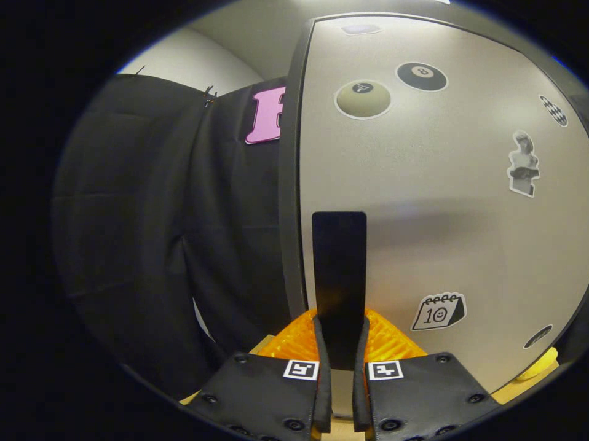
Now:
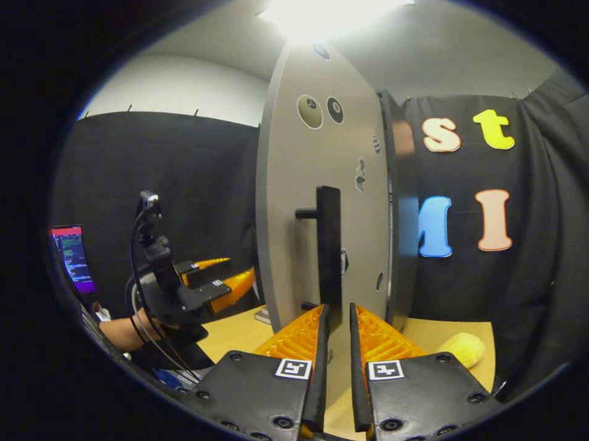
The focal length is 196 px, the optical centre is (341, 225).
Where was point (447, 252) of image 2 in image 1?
hidden
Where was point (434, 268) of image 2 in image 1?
hidden
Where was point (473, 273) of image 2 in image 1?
hidden
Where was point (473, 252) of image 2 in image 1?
hidden
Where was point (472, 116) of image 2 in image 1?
hidden
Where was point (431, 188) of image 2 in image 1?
hidden
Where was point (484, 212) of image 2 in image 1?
hidden
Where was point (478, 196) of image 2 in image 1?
hidden
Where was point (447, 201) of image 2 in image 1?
hidden
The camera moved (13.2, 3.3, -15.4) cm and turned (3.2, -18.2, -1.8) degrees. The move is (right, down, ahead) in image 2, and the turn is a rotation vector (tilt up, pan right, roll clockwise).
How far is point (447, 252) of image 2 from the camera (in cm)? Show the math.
In image 1: hidden, so can't triangulate
Depth ≈ 80.2 cm
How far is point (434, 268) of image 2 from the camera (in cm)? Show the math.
In image 1: hidden, so can't triangulate
Depth ≈ 83.1 cm
